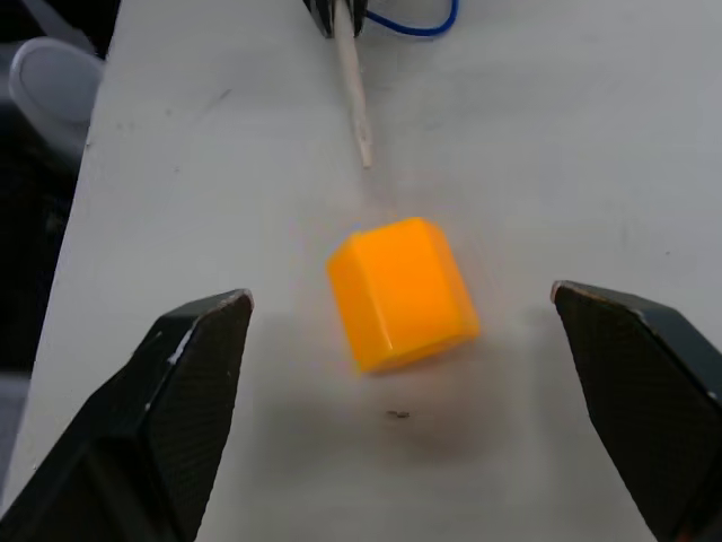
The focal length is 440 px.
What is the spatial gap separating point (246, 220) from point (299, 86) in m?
0.050

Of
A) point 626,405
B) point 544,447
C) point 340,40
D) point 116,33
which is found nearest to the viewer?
point 626,405

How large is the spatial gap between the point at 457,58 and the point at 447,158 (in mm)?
40

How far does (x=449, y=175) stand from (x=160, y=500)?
10.9cm

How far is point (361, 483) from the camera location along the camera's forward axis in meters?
0.102

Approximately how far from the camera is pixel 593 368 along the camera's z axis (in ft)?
0.276

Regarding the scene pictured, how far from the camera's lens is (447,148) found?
0.449ft

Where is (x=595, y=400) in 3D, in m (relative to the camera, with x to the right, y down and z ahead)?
(0.045, 0.026, 0.084)

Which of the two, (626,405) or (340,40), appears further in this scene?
(340,40)

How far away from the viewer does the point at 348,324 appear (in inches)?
4.09

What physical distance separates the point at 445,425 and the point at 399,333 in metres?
0.031

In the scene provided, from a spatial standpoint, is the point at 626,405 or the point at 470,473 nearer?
the point at 626,405

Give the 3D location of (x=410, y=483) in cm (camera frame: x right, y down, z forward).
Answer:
(1.1, 5.1, 10.2)

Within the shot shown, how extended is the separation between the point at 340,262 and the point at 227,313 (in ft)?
0.100

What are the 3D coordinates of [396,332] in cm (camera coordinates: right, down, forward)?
(0.8, 1.4, 9.3)

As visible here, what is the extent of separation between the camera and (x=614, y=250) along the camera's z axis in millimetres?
124

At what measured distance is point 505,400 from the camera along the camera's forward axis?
107 mm

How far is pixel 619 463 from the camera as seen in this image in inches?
3.03

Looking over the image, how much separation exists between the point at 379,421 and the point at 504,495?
3.2cm

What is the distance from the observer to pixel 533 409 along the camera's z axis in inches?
4.12

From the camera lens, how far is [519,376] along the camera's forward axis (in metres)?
0.109

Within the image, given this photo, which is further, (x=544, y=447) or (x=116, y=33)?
(x=116, y=33)

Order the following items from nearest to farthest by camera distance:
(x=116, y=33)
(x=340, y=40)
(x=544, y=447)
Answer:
(x=544, y=447) → (x=340, y=40) → (x=116, y=33)
